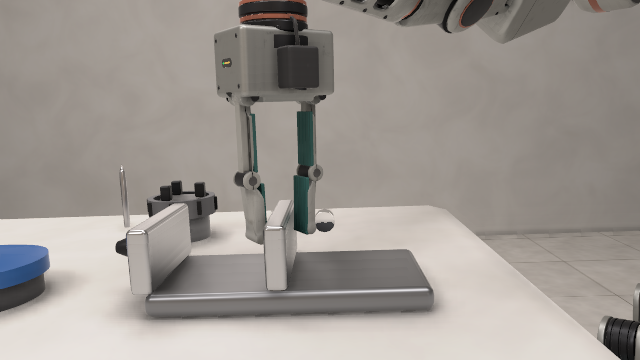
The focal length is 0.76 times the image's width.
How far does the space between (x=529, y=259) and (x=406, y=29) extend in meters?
1.598

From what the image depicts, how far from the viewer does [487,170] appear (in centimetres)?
325.6

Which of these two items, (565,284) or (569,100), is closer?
(565,284)

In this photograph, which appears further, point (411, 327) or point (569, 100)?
point (569, 100)

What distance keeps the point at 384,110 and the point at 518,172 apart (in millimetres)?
988

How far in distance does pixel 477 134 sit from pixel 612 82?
0.917 meters

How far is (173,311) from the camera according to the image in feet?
1.420

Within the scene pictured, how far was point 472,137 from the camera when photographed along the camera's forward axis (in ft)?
10.586

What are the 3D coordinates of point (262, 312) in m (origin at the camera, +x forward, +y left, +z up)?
(0.432, 0.051, -0.117)

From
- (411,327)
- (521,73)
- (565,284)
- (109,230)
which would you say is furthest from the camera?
(521,73)

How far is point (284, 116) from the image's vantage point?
3233mm

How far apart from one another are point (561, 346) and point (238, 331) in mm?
250

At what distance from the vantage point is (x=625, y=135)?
3.204 metres

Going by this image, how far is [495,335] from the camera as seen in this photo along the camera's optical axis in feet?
1.251

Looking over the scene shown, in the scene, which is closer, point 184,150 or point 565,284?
point 565,284

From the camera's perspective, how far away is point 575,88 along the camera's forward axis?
3168 millimetres

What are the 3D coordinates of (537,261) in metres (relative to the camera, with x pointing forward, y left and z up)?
(2.736, -1.220, -0.457)

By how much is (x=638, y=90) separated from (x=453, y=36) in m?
1.254

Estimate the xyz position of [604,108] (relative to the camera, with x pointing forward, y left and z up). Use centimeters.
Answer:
(318.2, -185.6, 46.6)

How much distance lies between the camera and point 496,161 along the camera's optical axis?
10.649ft

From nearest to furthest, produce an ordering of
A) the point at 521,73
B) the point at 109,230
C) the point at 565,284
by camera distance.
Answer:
the point at 109,230, the point at 565,284, the point at 521,73

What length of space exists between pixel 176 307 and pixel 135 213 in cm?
313.2

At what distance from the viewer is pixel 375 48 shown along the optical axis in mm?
3158
